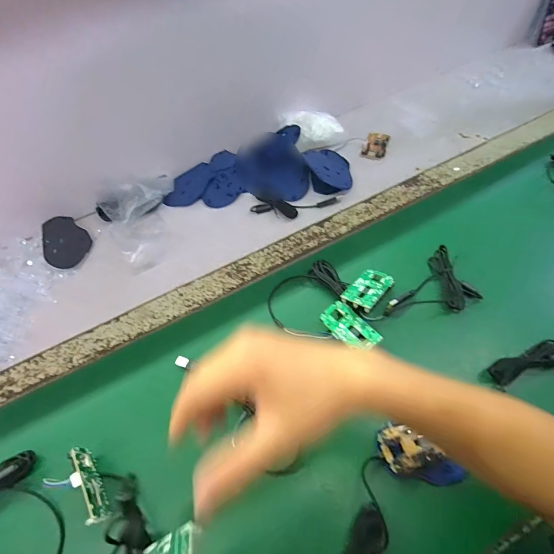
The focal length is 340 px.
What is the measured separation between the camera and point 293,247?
55.8 centimetres

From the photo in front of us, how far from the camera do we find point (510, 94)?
76.5cm

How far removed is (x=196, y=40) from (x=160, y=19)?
0.222 ft

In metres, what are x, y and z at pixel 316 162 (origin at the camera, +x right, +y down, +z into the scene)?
(0.074, -0.213, 0.633)

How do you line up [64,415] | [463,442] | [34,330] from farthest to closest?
[34,330] > [64,415] > [463,442]

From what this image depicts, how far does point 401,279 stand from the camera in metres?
0.517

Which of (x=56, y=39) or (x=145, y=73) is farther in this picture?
(x=145, y=73)

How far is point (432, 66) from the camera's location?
78.5 centimetres

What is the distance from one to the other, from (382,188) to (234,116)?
37.0 centimetres

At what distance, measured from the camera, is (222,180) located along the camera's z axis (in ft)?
2.123

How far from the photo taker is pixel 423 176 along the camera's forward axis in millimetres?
630

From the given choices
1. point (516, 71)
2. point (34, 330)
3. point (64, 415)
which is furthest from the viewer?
point (516, 71)

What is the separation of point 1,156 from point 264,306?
0.540 meters

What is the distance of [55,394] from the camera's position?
46.0 centimetres

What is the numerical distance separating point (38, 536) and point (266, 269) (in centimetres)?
42.1

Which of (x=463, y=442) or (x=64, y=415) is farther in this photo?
(x=64, y=415)

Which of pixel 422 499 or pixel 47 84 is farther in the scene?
pixel 47 84

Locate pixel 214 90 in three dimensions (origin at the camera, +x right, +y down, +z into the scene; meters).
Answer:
(-0.129, -0.387, 0.707)

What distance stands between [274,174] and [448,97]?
0.453 m

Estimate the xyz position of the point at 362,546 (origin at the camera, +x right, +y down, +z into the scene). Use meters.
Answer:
(0.086, 0.270, 0.341)

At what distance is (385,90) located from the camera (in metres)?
0.741

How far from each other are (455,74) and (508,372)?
71.2 centimetres

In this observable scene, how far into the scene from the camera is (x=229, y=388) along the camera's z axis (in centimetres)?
21.9
